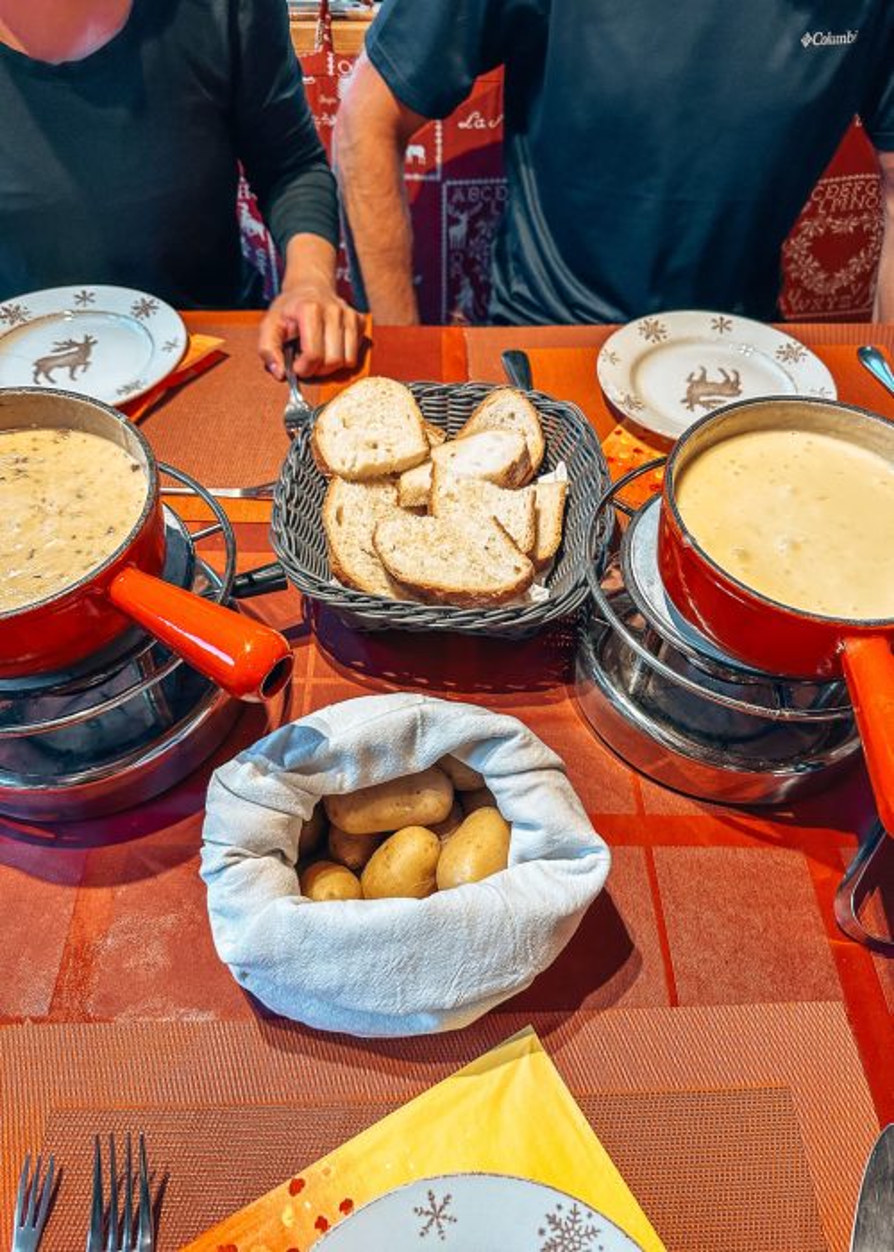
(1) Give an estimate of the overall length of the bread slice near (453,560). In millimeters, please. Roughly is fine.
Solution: 109
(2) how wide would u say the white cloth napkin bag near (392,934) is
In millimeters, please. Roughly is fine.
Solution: 212
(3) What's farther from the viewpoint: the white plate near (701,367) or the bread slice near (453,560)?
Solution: white plate
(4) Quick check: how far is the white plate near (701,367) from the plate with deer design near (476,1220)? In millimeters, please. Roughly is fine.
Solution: 704
